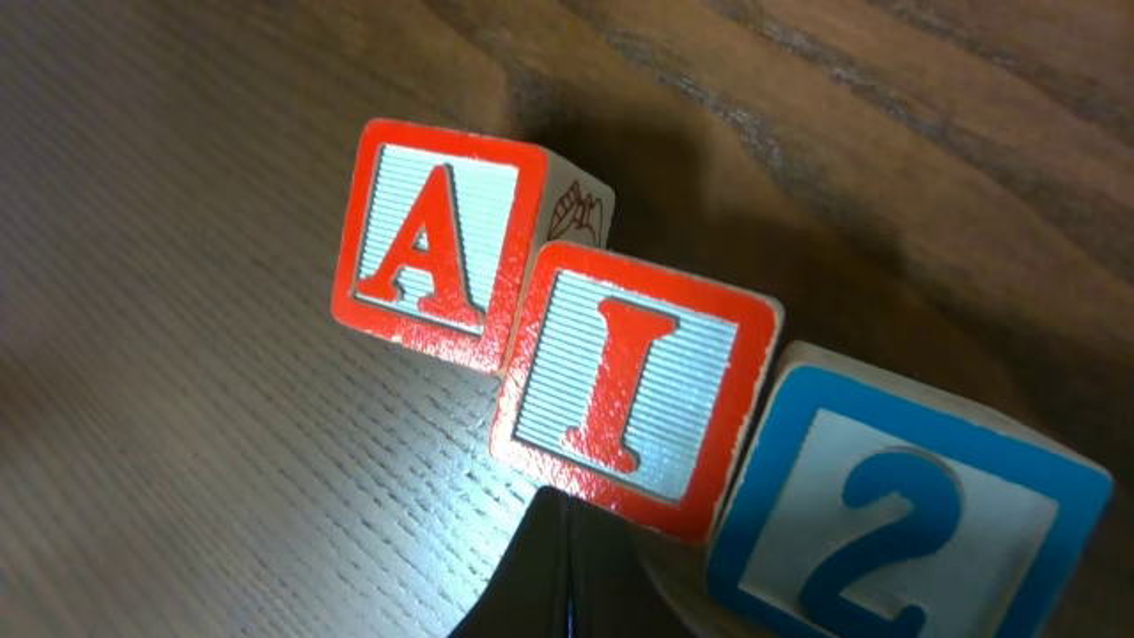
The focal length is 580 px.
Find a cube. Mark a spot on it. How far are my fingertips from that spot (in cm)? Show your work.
Where the fingertips would meet: pixel (560, 527), depth ≈ 9.5 cm
Cube: pixel (644, 339), depth ≈ 6.7 cm
Ahead = object depth − fingertip depth = 6.7 − 9.5 = -2.8 cm
Right of the fingertips ≈ 1.0 cm
Down from the fingertips ≈ -3.2 cm
Distance = √(ahead² + right² + down²) = √((-2.8)² + 1.0² + (-3.2)²) = 4.4 cm
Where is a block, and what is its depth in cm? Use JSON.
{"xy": [911, 516], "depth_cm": 5.7}
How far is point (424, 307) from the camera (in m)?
0.08
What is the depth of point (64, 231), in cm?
15.6
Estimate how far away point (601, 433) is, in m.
0.07
